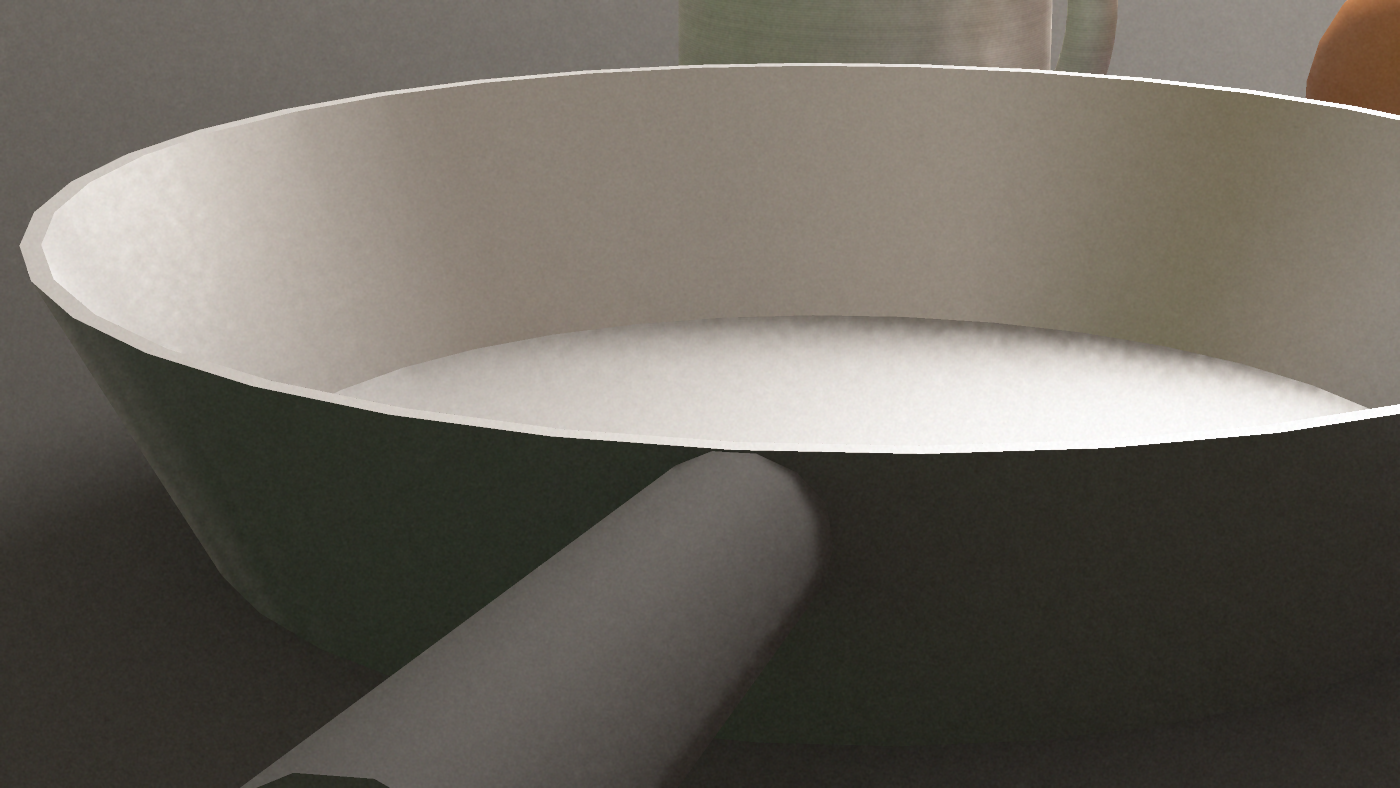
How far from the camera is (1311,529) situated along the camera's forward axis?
1.210 feet

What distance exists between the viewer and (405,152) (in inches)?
21.35

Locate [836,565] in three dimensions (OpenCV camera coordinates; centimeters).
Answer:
(1.6, 2.0, 35.8)

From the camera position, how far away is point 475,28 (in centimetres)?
87.5

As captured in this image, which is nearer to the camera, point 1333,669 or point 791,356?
point 1333,669

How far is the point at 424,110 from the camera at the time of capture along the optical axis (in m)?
0.547

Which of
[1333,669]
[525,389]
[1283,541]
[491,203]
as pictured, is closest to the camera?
[1283,541]

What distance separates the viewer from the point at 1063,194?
1.827 feet

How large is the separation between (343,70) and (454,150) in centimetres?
27.3

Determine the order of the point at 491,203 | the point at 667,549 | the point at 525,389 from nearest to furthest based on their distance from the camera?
1. the point at 667,549
2. the point at 525,389
3. the point at 491,203

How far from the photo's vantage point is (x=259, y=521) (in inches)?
15.58

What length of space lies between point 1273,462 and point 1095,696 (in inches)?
1.61

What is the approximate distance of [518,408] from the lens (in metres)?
0.504

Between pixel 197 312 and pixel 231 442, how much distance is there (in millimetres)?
107

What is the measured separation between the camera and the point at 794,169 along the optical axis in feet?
1.858

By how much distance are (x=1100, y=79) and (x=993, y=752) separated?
0.692ft

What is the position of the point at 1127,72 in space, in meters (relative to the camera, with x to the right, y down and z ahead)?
(0.111, -0.084, 0.811)

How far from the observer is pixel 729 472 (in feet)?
1.077

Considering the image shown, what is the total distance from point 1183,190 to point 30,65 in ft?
1.251

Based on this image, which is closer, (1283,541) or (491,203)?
(1283,541)

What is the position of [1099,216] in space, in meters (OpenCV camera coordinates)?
(0.071, -0.032, 0.553)

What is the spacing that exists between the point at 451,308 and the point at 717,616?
272mm

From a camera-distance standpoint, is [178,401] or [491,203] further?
[491,203]
